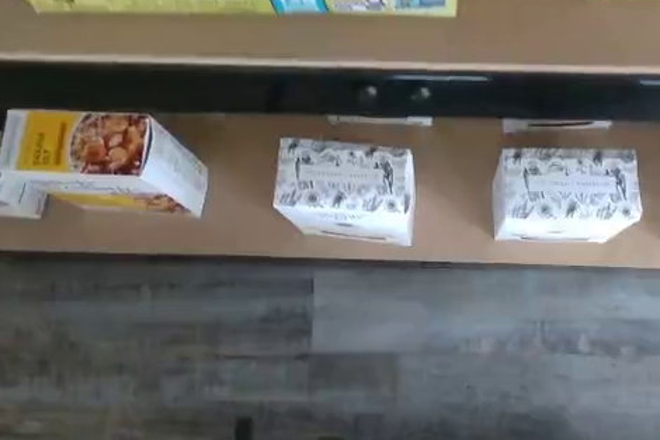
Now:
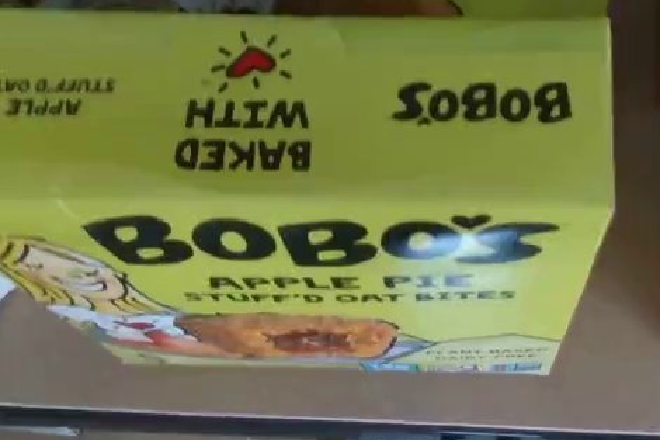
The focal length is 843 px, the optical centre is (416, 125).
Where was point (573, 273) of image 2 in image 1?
out of view
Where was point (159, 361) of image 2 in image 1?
[69, 2]
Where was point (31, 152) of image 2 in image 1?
out of view
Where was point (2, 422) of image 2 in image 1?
out of view
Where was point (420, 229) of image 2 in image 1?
out of view
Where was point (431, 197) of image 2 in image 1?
out of view
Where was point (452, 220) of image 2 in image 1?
out of view
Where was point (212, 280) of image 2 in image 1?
out of view
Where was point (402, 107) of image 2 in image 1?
out of view
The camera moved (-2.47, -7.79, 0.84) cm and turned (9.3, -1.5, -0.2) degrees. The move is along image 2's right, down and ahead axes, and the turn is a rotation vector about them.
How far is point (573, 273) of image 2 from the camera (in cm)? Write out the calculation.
Match in image 1: out of view, so can't triangulate
Depth by eye ~ 20.6 cm
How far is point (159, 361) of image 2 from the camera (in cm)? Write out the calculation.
Match in image 1: (69, 2)
Lens distortion: small
With the camera's turn undone = (69, 2) rotated by (-9.3, 1.5, 0.2) degrees = (98, 139)
Disparity in y = 139 - 361 = -222 px
Pixels from centre = 139 - 125 = 14 px
Depth = (focal length * move down - pixels from centre * move ahead) / disparity = (843 * (-7.79) - 14 * 0.84) / (-222) = (-6566.97 - 11.76) / (-222) = -6578.73 / (-222) = 29.6 cm
